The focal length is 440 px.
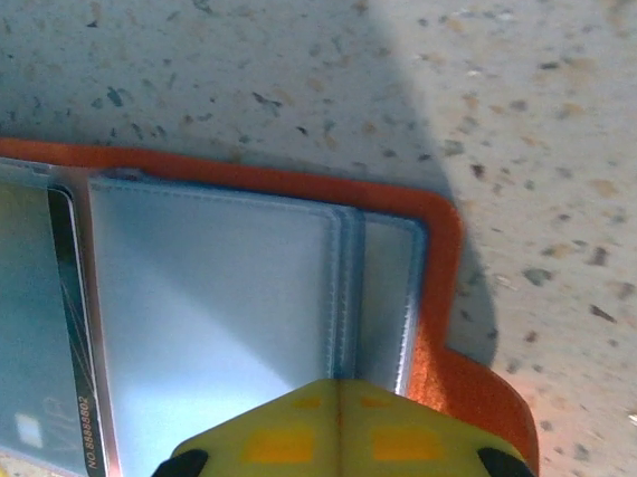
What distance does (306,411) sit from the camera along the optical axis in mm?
75

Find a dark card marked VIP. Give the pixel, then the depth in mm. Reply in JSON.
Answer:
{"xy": [74, 336], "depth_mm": 111}

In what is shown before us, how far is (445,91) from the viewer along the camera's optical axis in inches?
2.87

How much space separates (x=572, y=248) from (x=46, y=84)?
0.405ft

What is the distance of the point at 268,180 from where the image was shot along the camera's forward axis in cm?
8.9

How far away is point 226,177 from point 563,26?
0.07 meters

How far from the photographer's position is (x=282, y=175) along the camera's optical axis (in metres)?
0.09

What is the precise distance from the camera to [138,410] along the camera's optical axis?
109mm

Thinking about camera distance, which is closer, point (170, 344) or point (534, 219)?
point (534, 219)

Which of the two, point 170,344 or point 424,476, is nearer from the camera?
point 424,476

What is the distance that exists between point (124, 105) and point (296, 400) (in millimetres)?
76

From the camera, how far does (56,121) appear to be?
4.42 inches

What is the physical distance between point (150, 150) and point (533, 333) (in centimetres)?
8.9

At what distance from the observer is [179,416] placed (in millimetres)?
105

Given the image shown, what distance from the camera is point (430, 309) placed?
0.270 ft

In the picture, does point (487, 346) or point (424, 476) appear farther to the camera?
point (487, 346)

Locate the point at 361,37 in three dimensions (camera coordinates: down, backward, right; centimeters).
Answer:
(-3.5, -7.6, 0.8)

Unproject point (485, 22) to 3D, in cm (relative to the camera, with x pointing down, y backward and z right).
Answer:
(-3.4, -6.8, 2.6)
